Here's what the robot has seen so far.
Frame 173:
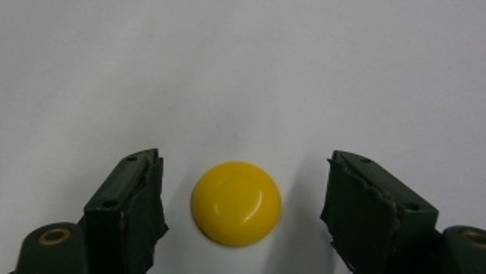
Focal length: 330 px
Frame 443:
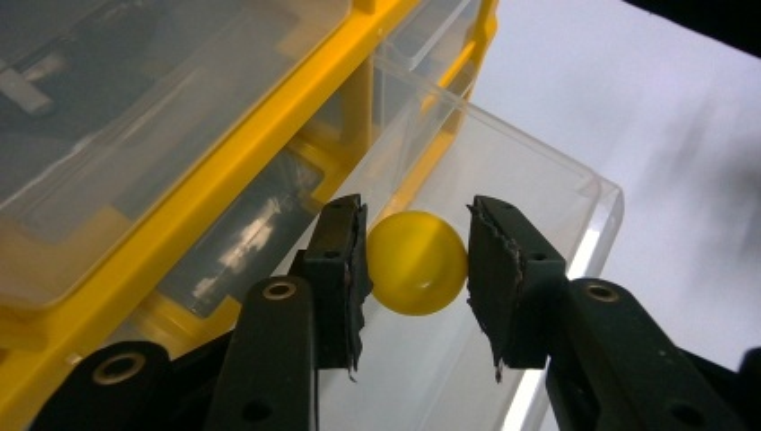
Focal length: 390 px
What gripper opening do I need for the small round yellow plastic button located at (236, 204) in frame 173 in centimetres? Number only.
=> 3
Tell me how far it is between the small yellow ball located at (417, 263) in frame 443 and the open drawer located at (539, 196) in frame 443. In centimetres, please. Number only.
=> 7
